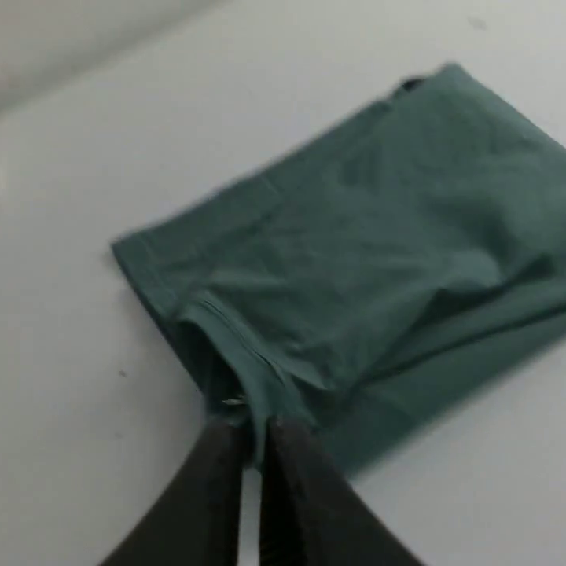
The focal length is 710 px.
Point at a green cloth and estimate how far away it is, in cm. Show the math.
Position in the image: (403, 258)
Edge pixels: (196, 380), (564, 148)
Size in the image = √((564 − 196)² + (380 − 148)²) = 435 px
Physical size ≈ 31.5 cm
Distance from the camera = focal length × physical size / size in the image = 710 × 31.5 / 435 = 51.4 cm
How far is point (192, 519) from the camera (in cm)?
8.3
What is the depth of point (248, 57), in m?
0.696
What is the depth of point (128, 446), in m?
0.469
